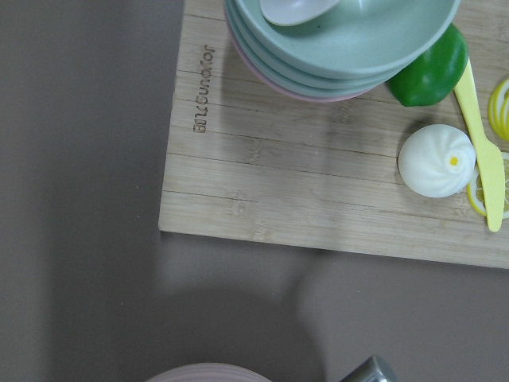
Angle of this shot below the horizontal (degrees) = 85
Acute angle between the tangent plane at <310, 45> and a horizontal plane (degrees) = 18
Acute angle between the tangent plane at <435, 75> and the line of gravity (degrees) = 70
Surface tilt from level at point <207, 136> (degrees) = 1
